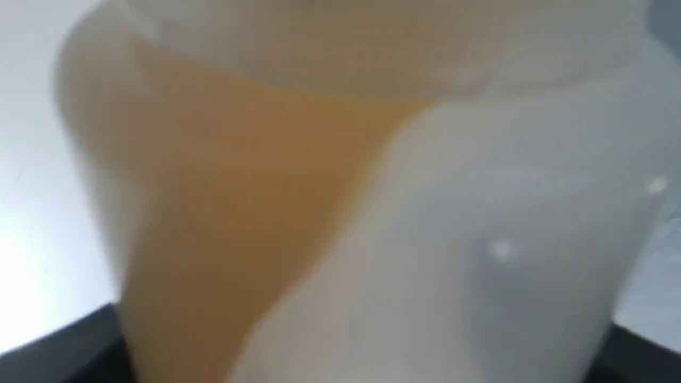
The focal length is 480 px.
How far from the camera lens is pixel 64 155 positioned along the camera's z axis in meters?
0.267

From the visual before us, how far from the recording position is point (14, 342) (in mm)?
338
